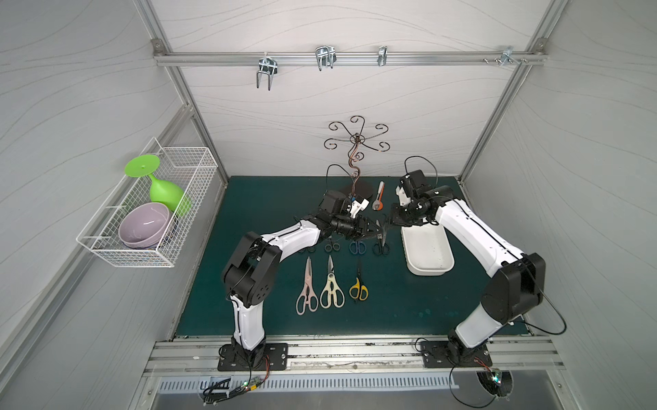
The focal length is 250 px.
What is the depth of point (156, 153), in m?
0.75
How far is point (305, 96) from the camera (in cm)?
94.9
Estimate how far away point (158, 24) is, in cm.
75.7
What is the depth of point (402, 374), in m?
0.73
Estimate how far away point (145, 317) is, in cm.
73.8
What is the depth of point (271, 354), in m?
0.75
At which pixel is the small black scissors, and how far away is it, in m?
(336, 246), 0.990 m
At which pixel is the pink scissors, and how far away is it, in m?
(309, 298), 0.863 m
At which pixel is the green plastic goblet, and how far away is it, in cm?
(179, 202), 62.7 cm
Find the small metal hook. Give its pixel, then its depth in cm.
(381, 60), 79.1 cm
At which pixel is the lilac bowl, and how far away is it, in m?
(144, 227), 0.636 m
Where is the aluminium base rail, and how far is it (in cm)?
(167, 356), 76.5 cm
